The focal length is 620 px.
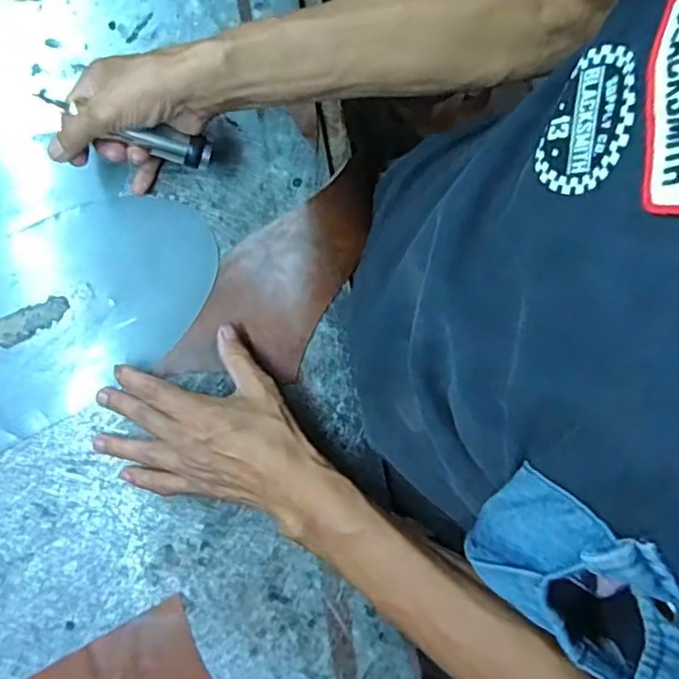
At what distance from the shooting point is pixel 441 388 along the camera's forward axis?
0.350 meters

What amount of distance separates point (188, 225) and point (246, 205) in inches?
2.00

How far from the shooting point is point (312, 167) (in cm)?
50.0

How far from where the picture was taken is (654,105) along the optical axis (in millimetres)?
219

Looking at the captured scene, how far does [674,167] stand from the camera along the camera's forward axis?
21.4cm

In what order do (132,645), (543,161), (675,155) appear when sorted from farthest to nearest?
1. (132,645)
2. (543,161)
3. (675,155)

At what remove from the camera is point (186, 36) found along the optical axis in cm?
49.3

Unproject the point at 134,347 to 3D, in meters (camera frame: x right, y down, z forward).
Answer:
(-0.163, 0.006, 0.471)

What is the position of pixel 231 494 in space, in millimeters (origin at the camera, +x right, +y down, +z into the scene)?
(-77, 104, 426)

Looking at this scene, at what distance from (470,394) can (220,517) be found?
23.7cm

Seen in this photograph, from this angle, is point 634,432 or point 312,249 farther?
point 312,249

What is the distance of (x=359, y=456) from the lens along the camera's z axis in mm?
488

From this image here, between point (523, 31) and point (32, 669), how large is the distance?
53.9 centimetres

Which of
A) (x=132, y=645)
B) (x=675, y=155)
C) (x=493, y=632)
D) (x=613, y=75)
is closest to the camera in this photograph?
(x=675, y=155)

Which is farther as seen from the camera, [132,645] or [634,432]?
[132,645]

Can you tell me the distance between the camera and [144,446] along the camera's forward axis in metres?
0.447

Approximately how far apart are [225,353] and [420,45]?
9.83 inches

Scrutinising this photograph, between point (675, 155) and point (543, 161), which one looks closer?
point (675, 155)

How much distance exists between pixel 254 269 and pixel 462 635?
0.282m

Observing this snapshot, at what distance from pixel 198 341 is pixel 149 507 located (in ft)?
0.428

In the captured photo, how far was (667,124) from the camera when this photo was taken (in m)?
0.215

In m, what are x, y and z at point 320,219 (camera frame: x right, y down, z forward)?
(-0.017, -0.097, 0.489)

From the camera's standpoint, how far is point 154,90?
0.378m
